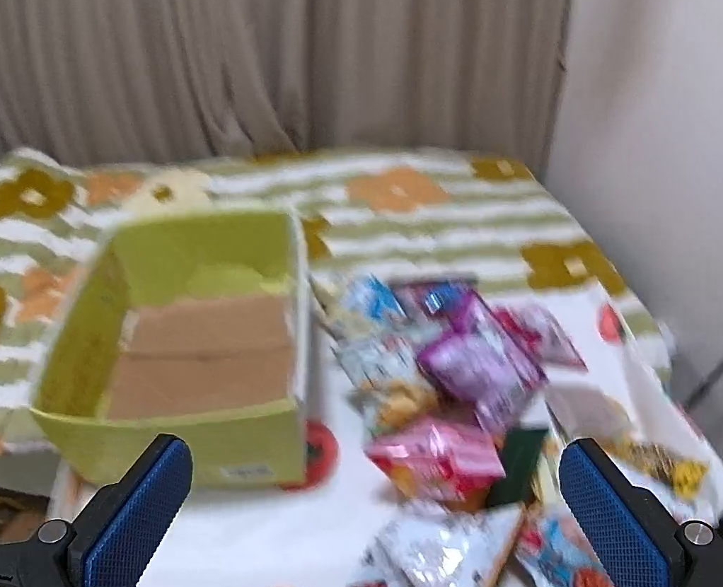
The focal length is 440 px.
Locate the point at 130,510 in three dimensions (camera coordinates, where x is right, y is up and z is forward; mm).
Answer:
(-49, -45, 74)

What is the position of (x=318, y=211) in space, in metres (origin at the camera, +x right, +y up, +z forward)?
(-0.107, 0.204, 1.074)

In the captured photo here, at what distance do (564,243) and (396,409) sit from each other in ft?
2.414

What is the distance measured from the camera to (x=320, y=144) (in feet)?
4.964

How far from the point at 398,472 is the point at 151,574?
0.787 feet

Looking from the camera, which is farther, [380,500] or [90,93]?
[90,93]

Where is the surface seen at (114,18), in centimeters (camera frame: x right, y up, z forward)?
(-82.4, 92.5, 106.6)

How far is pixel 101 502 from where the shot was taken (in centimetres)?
7.3

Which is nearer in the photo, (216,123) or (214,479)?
(214,479)

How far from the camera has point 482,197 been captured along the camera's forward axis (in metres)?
1.112

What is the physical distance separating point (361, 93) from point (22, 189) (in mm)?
1150

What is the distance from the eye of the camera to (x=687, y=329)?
2.835 ft

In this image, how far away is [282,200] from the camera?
44.96 inches

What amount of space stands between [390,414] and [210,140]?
4.388 feet

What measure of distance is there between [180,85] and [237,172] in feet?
1.295

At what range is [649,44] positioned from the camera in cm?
81.6

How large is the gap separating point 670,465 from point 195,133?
1.565 meters

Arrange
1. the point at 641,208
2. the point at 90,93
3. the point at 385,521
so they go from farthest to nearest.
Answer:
the point at 90,93, the point at 641,208, the point at 385,521

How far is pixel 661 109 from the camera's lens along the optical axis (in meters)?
0.847

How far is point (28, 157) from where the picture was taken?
3.560 feet

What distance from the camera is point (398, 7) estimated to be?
46.19 inches

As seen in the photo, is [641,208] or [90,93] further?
[90,93]

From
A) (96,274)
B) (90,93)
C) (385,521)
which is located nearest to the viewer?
(385,521)
